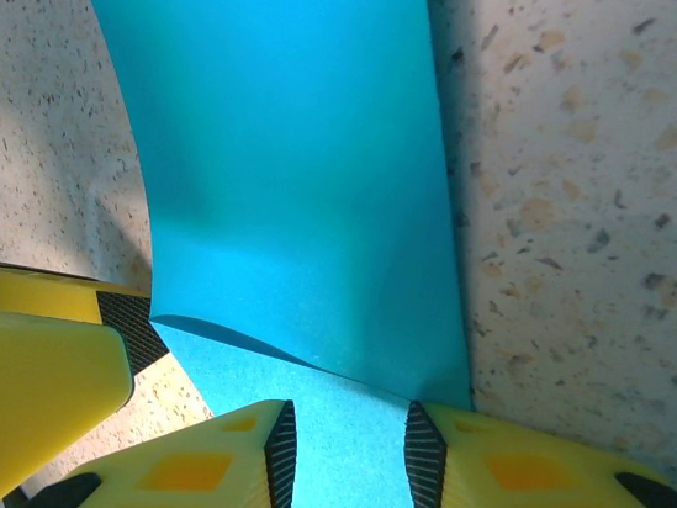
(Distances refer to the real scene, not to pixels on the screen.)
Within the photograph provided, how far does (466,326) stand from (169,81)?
86 millimetres

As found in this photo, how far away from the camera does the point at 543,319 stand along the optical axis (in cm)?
7.1

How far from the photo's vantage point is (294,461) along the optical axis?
0.093m

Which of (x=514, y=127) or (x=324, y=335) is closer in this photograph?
(x=514, y=127)

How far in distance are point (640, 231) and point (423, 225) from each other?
0.031 meters

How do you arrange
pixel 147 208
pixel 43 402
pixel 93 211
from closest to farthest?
pixel 43 402, pixel 147 208, pixel 93 211

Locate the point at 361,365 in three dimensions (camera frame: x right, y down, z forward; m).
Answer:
(0.005, 0.022, 0.097)

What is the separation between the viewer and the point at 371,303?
9.1cm

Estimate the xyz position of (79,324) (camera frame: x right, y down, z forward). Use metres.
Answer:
(-0.050, 0.014, 0.093)

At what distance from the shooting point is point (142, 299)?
14.5 centimetres

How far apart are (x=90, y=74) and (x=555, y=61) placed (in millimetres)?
134

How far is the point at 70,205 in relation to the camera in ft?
0.592

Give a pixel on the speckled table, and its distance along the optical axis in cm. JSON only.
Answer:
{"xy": [593, 190], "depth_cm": 6.2}

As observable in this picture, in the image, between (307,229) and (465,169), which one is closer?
(465,169)

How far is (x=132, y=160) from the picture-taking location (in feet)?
0.460

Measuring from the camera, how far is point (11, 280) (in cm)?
14.0

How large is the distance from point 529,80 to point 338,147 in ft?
0.110

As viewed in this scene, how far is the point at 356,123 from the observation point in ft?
0.266
